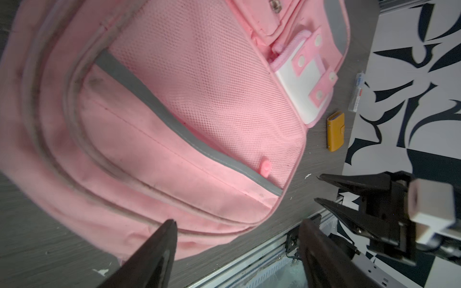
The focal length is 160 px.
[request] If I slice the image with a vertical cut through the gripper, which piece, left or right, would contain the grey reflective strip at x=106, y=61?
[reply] left
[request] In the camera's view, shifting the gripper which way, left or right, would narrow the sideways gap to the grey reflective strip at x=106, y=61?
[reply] left
